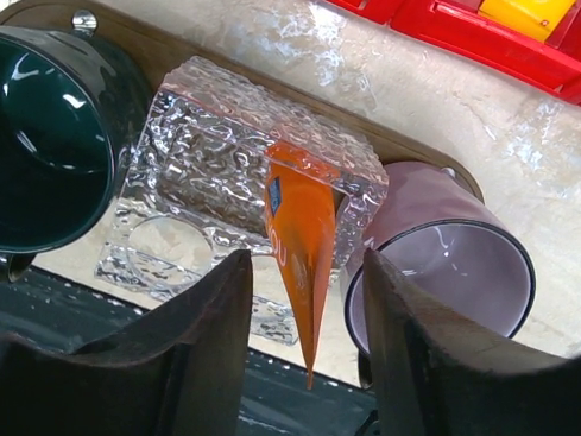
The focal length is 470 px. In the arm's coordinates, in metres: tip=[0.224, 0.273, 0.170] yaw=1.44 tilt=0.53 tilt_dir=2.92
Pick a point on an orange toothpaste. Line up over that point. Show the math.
Orange toothpaste: at (302, 234)
Where the gripper would land: (306, 260)
Offset right in the image ≈ -0.002 m
Offset up in the image ≈ 0.007 m
Image right, in the arm's axes = (cos(yaw), sin(yaw)) = (cos(1.44), sin(1.44)) = (0.130, 0.991)
Image up, in the arm's axes = (-sin(yaw), cos(yaw)) = (-0.991, 0.130)
Move = offset right × image right + offset up × image up = -0.002 × (0.130, 0.991) + 0.007 × (-0.991, 0.130) = (-0.007, -0.001) m
New position = tip + move = (0.224, 0.273) + (-0.007, -0.001) = (0.217, 0.272) m
Distance to move = √((-0.007)² + (-0.001)²) = 0.007 m
Lined up to begin with (within 0.02 m)? 0.007 < 0.02, so yes
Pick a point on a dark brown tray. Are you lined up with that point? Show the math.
Dark brown tray: at (42, 8)
Where the gripper would land: (306, 260)
Offset right in the image ≈ -0.129 m
Offset up in the image ≈ 0.081 m
Image right, in the arm's axes = (cos(yaw), sin(yaw)) = (cos(1.44), sin(1.44)) = (0.130, 0.991)
Image up, in the arm's axes = (-sin(yaw), cos(yaw)) = (-0.991, 0.130)
Move = offset right × image right + offset up × image up = -0.129 × (0.130, 0.991) + 0.081 × (-0.991, 0.130) = (-0.097, -0.117) m
New position = tip + move = (0.224, 0.273) + (-0.097, -0.117) = (0.127, 0.156) m
Distance to move = √((-0.097)² + (-0.117)²) = 0.152 m
Lined up (within 0.02 m)? 0.152 ≥ 0.02, so no
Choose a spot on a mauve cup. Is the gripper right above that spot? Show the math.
Mauve cup: at (444, 257)
Where the gripper would land: (306, 260)
Offset right in the image ≈ 0.091 m
Offset up in the image ≈ -0.063 m
Image right, in the arm's axes = (cos(yaw), sin(yaw)) = (cos(1.44), sin(1.44)) = (0.130, 0.991)
Image up, in the arm's axes = (-sin(yaw), cos(yaw)) = (-0.991, 0.130)
Move = offset right × image right + offset up × image up = 0.091 × (0.130, 0.991) + (-0.063) × (-0.991, 0.130) = (0.074, 0.082) m
New position = tip + move = (0.224, 0.273) + (0.074, 0.082) = (0.298, 0.355) m
Distance to move = √(0.074² + 0.082²) = 0.110 m
Lined up (within 0.02 m)? 0.110 ≥ 0.02, so no
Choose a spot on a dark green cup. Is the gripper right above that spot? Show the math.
Dark green cup: at (5, 139)
Where the gripper would land: (306, 260)
Offset right in the image ≈ -0.151 m
Offset up in the image ≈ 0.018 m
Image right, in the arm's axes = (cos(yaw), sin(yaw)) = (cos(1.44), sin(1.44)) = (0.130, 0.991)
Image up, in the arm's axes = (-sin(yaw), cos(yaw)) = (-0.991, 0.130)
Move = offset right × image right + offset up × image up = -0.151 × (0.130, 0.991) + 0.018 × (-0.991, 0.130) = (-0.037, -0.147) m
New position = tip + move = (0.224, 0.273) + (-0.037, -0.147) = (0.187, 0.126) m
Distance to move = √((-0.037)² + (-0.147)²) = 0.152 m
Lined up (within 0.02 m)? 0.152 ≥ 0.02, so no
